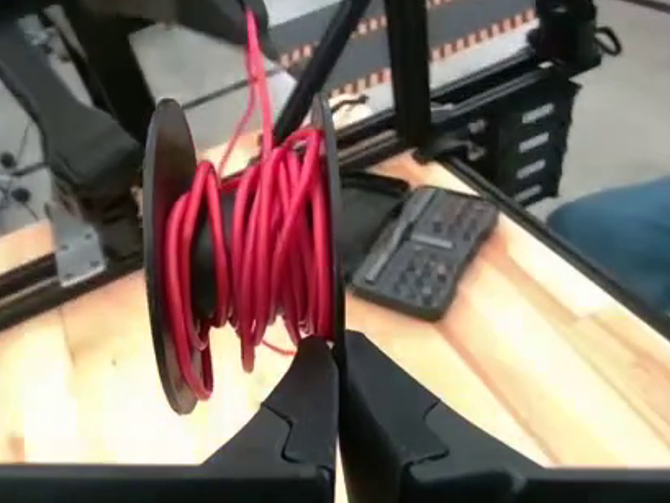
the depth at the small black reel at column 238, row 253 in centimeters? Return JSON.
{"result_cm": 10.9}
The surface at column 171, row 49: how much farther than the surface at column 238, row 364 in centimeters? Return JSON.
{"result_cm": 270.1}
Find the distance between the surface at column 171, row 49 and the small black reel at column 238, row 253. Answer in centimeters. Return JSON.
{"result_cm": 344.3}
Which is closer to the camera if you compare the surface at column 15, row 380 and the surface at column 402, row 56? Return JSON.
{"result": "surface at column 15, row 380"}
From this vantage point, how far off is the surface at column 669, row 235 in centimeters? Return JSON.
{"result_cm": 61.8}
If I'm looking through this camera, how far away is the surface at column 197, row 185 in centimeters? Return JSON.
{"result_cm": 11.4}
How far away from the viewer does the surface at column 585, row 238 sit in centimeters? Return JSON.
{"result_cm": 62.6}
